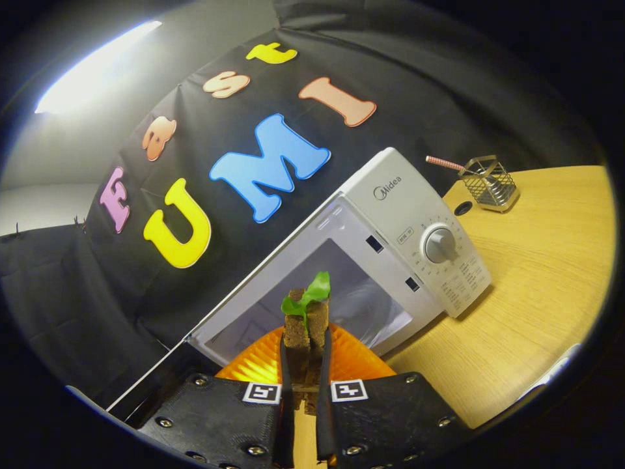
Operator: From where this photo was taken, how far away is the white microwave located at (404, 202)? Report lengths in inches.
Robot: 7.4 inches
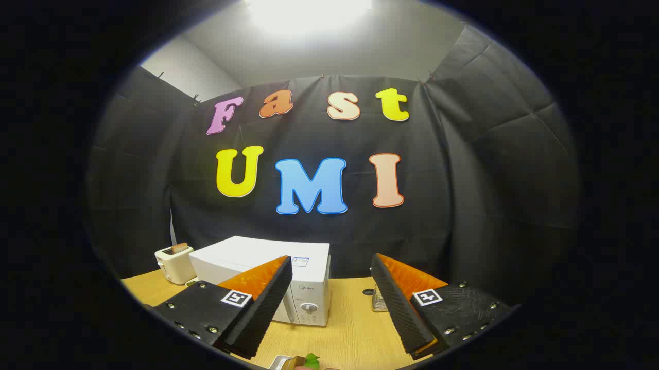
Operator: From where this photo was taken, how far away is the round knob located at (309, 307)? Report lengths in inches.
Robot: 11.6 inches
